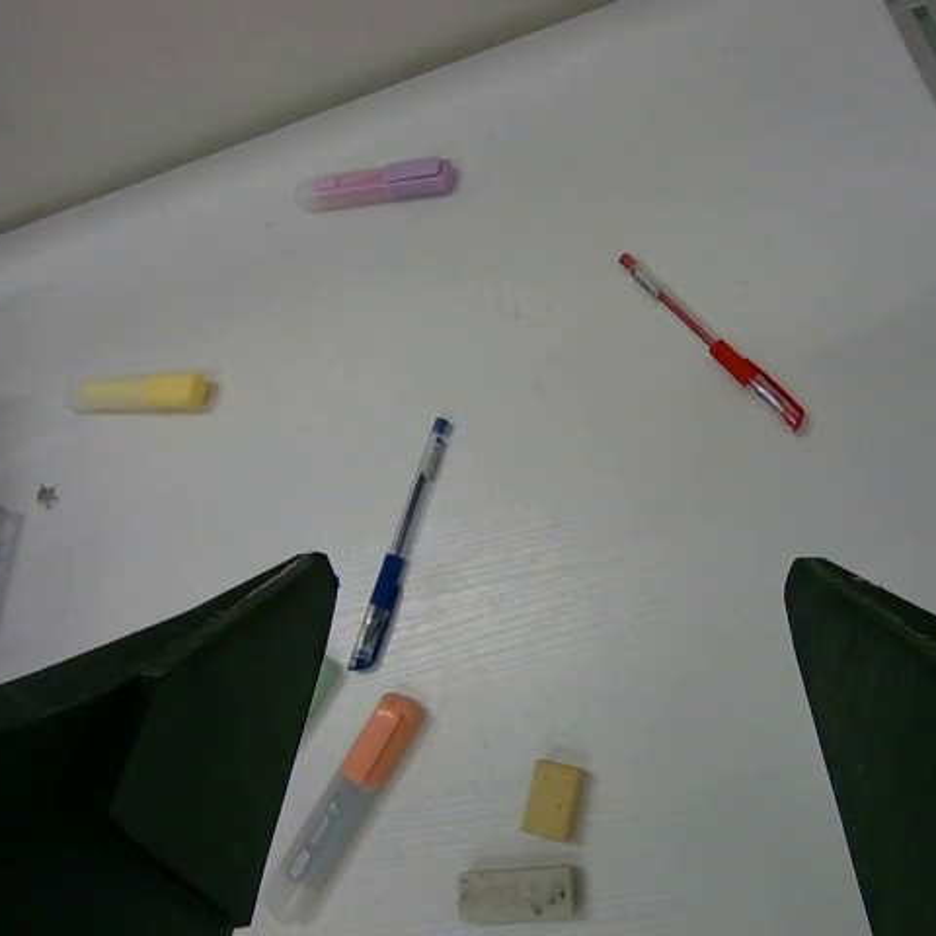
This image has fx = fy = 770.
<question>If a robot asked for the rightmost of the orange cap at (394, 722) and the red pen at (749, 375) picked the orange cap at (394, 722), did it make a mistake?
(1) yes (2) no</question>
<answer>1</answer>
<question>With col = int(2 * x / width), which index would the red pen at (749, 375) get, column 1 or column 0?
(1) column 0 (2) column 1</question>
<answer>2</answer>
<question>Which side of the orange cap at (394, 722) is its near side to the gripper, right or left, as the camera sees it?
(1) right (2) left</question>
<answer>1</answer>
